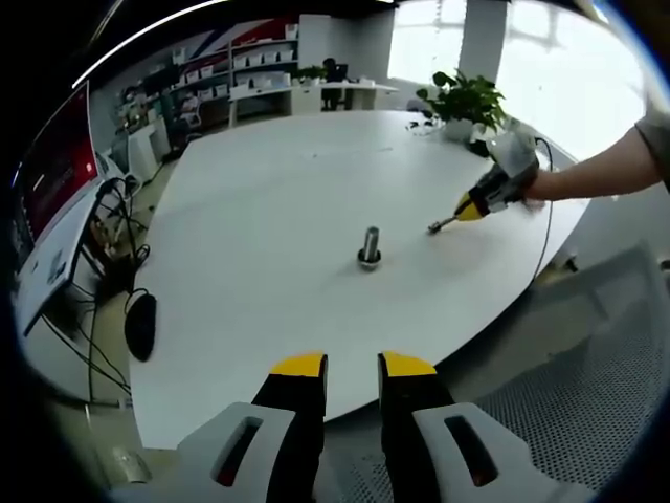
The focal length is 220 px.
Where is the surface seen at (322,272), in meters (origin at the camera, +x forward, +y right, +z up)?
(0.328, -0.036, -0.025)

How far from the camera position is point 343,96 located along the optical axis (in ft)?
10.170

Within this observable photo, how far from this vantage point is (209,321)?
0.856ft

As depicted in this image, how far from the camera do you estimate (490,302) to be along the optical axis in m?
0.302

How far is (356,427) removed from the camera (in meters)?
0.193

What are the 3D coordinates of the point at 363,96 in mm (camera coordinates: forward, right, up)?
(2574, 233, 2269)

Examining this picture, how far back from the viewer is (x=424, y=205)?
458 millimetres

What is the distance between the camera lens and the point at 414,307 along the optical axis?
295 millimetres

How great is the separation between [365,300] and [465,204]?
0.249 metres

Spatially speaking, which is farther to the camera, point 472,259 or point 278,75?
point 278,75

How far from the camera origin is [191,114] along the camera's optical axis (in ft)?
9.107

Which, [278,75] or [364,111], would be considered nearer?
[364,111]

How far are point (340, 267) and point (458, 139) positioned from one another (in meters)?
0.907

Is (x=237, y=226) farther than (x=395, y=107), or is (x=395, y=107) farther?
(x=395, y=107)

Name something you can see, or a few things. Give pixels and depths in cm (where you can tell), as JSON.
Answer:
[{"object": "mesh chair", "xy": [586, 355]}, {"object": "white table", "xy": [272, 199], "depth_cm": 44.6}, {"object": "rod", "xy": [440, 224], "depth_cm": 39.5}, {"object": "cable", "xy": [548, 234]}, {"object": "potted plant", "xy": [460, 103], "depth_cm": 69.6}, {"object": "steel threaded stud", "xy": [369, 247], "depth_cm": 30.9}]

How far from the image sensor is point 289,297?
0.298 meters

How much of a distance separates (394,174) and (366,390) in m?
0.497

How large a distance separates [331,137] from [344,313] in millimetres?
663
